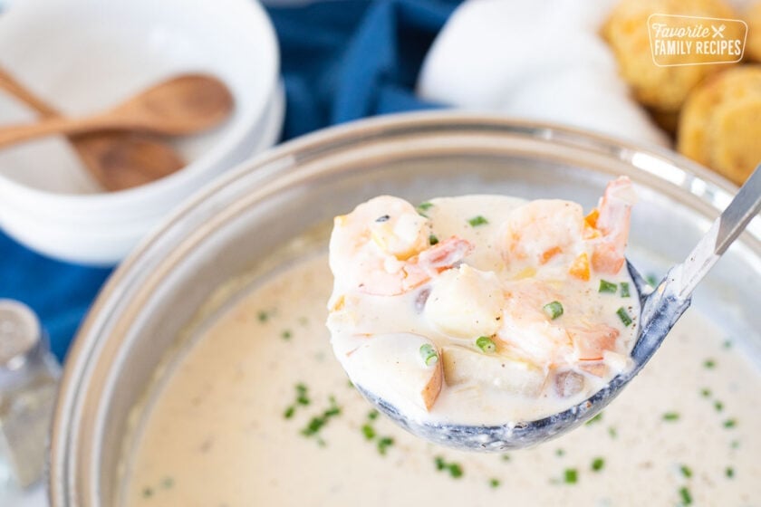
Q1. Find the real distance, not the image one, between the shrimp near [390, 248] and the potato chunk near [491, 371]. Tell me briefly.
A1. Around 47 millimetres.

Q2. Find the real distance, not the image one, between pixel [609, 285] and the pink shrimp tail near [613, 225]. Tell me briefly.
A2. Around 18 millimetres.

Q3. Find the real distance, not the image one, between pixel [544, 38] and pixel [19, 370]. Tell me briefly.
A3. Around 252 millimetres.

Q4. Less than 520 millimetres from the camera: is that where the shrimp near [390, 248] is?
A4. Yes.

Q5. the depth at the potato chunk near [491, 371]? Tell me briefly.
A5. Around 398 millimetres.

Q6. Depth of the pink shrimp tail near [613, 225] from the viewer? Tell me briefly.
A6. Somewhere near 416 millimetres.

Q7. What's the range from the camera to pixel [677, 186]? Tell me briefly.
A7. Depth: 539 millimetres.

